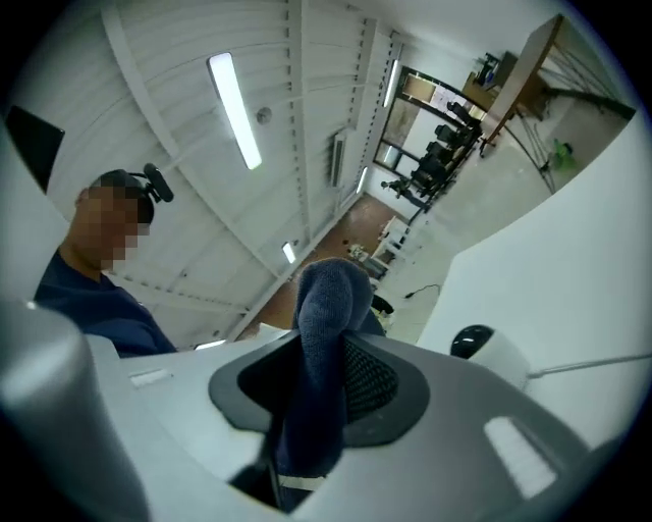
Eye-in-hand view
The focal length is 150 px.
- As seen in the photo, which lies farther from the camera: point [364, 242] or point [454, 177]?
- Looks like point [364, 242].
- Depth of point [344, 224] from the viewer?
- It's about 17.2 ft away.
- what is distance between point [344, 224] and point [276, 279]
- Roughly 9.7 ft.
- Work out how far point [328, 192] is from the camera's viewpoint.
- It's 14.6 ft away.
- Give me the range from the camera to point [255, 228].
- It's 9.2 ft away.
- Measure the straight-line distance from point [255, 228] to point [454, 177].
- It comes to 16.2 ft.
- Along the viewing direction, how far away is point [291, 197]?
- That's 10.4 ft.
